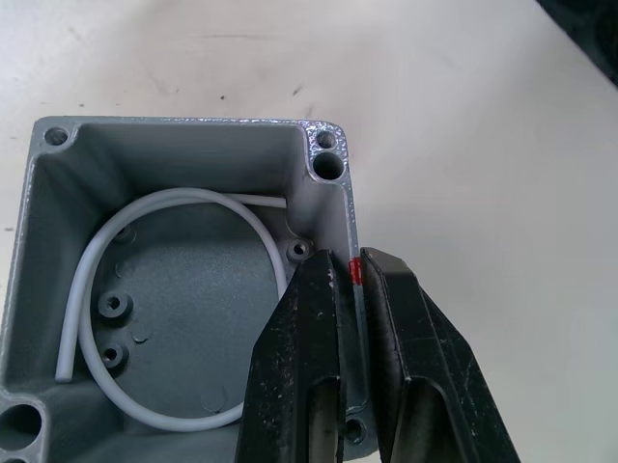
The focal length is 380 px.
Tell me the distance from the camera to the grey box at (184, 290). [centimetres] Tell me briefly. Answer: I'd estimate 10.7 centimetres.
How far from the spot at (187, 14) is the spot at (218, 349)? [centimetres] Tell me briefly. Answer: Looks like 14.2 centimetres.
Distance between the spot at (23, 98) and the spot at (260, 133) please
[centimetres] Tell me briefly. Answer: Best guess: 11.9 centimetres.
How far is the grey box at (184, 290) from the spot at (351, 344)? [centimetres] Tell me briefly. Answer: Roughly 5.3 centimetres.
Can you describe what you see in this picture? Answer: I see my two black gripper fingers on either side of the wall of an open grey box, which has a coiled length of pale tubing or cable inside.
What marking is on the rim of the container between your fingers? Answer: A small red mark
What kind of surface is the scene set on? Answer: It is set on a smooth, pale, off-white surface with a few scuffs and specks.
